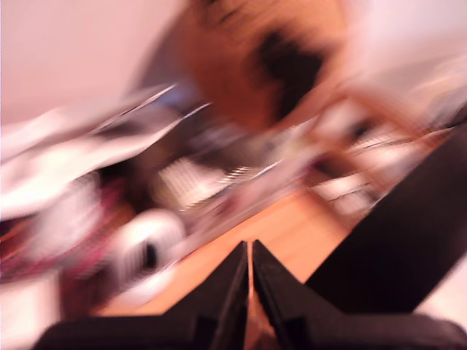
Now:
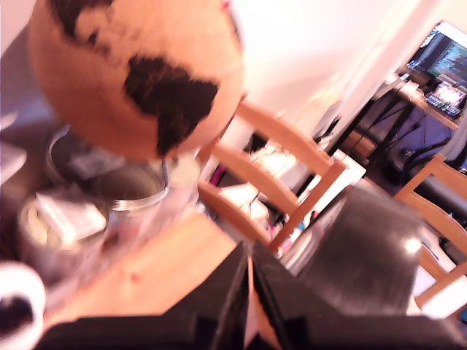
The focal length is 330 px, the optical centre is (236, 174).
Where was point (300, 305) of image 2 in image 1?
on the gripper
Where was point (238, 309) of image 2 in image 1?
on the gripper
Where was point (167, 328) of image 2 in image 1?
on the gripper
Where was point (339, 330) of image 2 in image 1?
on the gripper
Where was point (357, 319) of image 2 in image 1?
on the gripper
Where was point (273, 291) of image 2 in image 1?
on the gripper
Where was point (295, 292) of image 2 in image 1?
on the gripper
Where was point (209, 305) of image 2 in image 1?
on the gripper
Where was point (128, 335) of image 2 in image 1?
on the gripper
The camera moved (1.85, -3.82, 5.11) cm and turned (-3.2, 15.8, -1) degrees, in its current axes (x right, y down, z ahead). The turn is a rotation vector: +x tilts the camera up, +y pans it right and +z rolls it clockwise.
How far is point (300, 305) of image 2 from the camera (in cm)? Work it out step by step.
Match in image 1: it moves with the camera, so can't triangulate
Depth by eye ≈ 8.2 cm
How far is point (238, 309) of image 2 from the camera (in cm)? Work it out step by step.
Match in image 1: it moves with the camera, so can't triangulate
Depth by eye ≈ 9.9 cm
